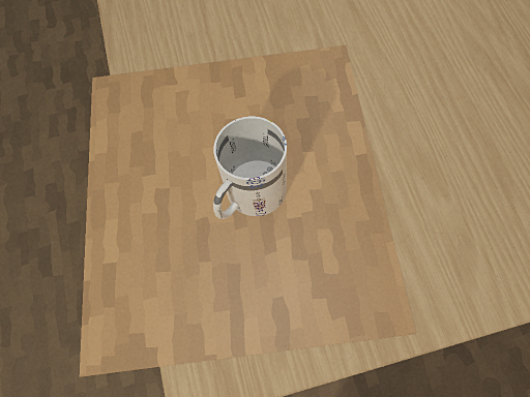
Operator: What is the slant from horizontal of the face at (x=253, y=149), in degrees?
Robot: Approximately 89°.
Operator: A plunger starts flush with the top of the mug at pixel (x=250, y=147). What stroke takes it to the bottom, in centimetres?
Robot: Approximately 11cm.
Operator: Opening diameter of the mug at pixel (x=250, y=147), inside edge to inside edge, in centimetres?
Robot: Approximately 8cm.
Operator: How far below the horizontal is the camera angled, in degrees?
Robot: Approximately 66°.
